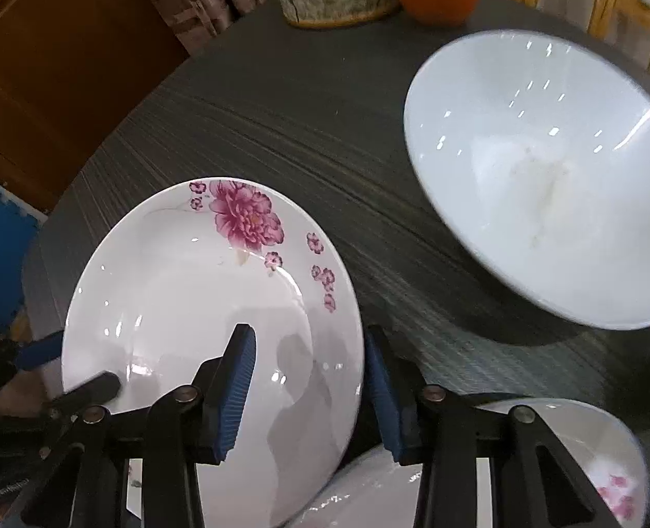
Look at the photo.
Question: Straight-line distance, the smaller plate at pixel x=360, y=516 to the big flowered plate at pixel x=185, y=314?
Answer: 13.7 centimeters

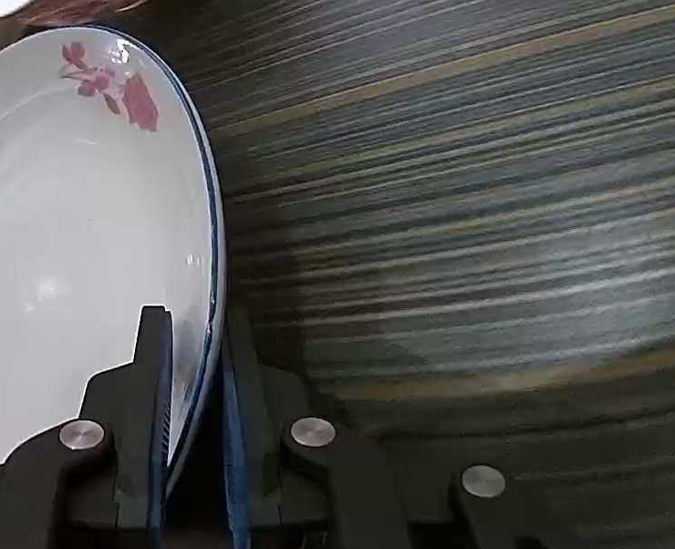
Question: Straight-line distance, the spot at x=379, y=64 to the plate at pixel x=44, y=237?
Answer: 11.4 centimeters

